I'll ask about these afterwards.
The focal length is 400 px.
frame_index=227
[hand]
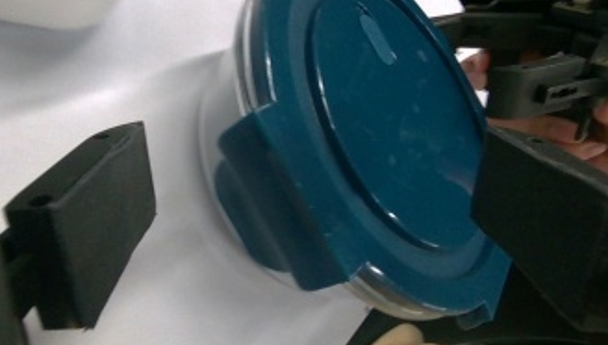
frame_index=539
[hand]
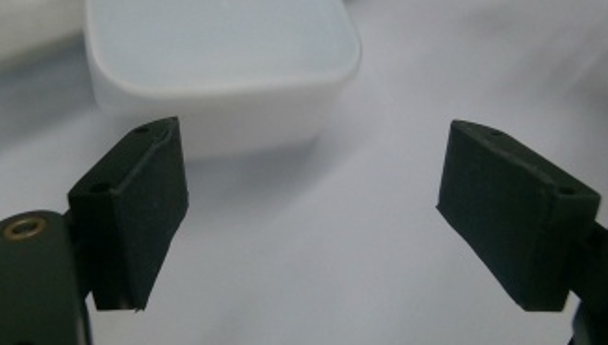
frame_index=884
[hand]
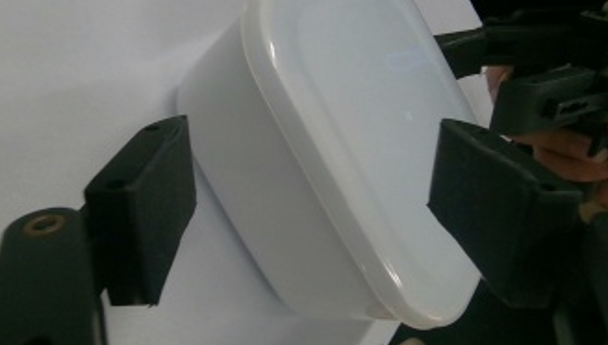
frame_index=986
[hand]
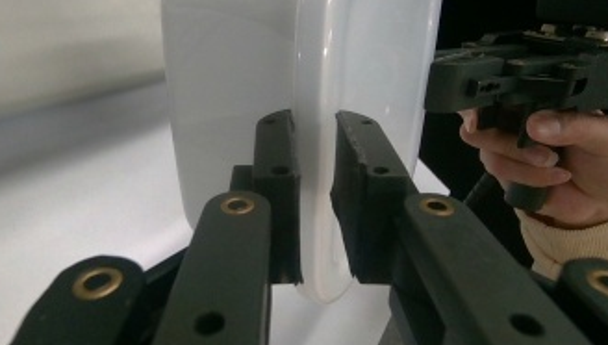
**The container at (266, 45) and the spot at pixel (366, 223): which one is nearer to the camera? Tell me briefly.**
Pretty sure it's the spot at pixel (366, 223).

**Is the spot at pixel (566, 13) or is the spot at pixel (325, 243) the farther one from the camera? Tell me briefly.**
The spot at pixel (566, 13), by depth.

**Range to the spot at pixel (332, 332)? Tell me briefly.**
I'd say 0.322 meters.

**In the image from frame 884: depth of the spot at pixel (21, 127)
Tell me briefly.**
Close to 0.117 meters.

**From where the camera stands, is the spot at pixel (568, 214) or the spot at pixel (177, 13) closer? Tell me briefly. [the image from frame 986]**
The spot at pixel (177, 13).

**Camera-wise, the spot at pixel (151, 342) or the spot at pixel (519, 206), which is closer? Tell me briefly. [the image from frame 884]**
That would be the spot at pixel (519, 206).

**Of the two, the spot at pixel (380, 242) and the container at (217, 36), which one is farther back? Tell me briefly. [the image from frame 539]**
I'd go with the spot at pixel (380, 242).

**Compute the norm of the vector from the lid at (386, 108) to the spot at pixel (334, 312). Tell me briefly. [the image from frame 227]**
Around 0.102 meters, point to point.

